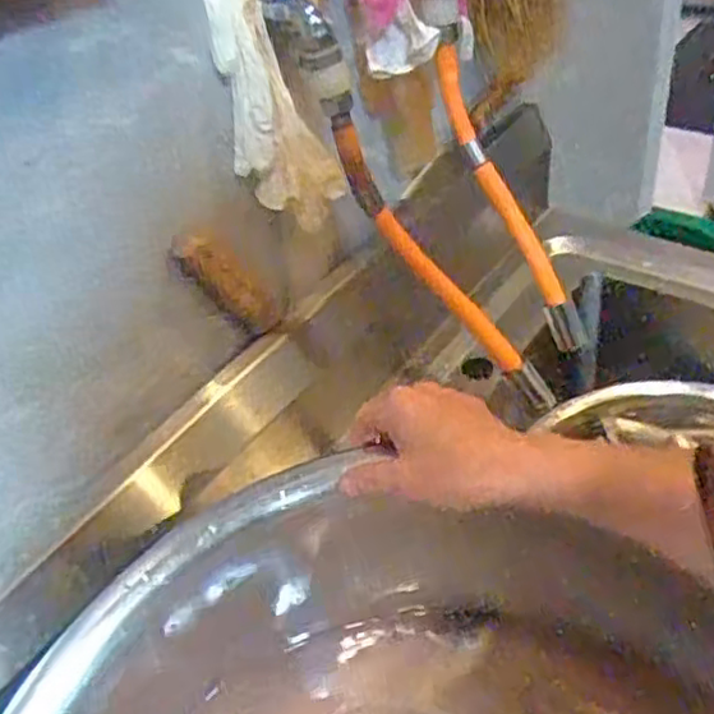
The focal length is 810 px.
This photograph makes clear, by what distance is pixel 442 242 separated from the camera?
2.679 feet

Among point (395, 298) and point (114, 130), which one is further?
point (395, 298)

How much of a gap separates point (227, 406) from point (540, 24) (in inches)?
20.14

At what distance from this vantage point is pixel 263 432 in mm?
739

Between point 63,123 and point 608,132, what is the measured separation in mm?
840

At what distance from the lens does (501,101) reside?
0.872m

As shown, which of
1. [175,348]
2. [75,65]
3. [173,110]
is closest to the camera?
[75,65]

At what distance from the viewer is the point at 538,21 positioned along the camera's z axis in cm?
84.3

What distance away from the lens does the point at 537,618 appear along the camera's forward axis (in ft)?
1.787

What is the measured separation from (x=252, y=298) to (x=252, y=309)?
0.011 meters

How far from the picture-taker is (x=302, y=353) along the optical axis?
71.7cm

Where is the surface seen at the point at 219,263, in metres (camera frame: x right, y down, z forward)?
(-0.104, -0.070, 0.622)

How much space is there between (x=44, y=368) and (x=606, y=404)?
0.581 metres

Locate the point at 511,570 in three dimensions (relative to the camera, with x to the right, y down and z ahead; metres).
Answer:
(0.107, 0.147, 0.551)

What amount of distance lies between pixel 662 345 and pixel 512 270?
182mm

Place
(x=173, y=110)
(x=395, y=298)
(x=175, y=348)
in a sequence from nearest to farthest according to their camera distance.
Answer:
1. (x=173, y=110)
2. (x=175, y=348)
3. (x=395, y=298)

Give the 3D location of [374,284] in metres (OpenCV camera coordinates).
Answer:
(0.016, -0.063, 0.710)

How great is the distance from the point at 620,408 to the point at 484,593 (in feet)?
1.295

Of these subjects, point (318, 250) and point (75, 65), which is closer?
point (75, 65)

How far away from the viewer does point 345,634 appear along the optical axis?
1.914 ft

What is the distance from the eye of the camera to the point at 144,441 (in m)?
0.615

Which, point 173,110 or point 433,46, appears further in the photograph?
point 433,46

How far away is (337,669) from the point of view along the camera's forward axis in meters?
0.574
